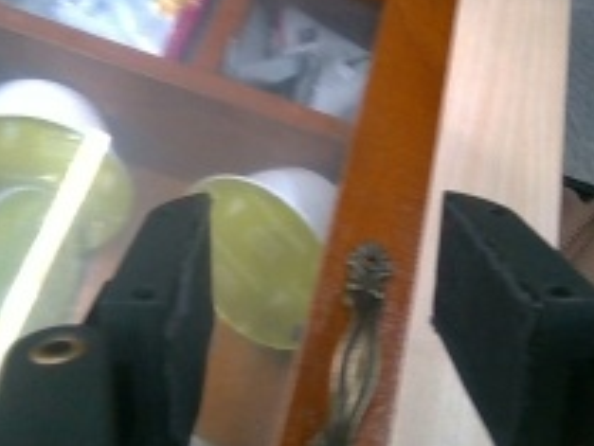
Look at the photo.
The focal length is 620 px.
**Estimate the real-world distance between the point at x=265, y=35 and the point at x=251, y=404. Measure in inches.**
4.2 in

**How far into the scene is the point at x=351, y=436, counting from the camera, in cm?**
12.7 cm

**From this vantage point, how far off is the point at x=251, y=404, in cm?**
13.3 cm

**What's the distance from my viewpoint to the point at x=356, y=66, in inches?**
7.2 in

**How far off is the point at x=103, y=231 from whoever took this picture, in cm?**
15.1 cm

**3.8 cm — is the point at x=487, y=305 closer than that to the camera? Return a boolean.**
False

